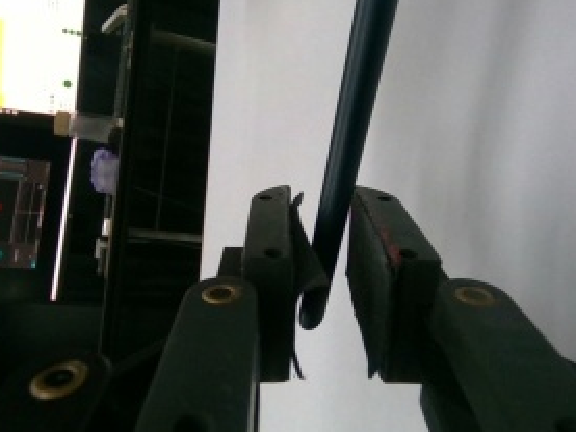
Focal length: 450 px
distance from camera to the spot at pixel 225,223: 360 mm
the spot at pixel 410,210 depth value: 150 mm
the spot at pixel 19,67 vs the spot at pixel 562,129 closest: the spot at pixel 562,129
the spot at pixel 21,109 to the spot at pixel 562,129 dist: 1704 mm
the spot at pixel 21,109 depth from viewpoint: 1473 mm
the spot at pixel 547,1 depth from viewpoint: 108 mm
